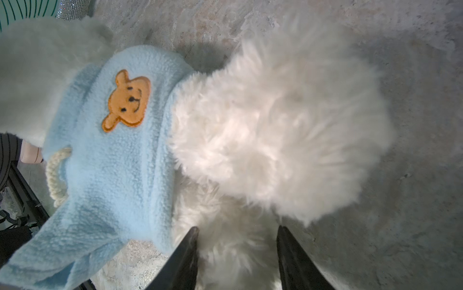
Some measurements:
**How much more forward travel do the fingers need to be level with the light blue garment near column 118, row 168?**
2.1 centimetres

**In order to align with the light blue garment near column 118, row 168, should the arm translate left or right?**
Left

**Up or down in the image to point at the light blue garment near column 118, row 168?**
Up

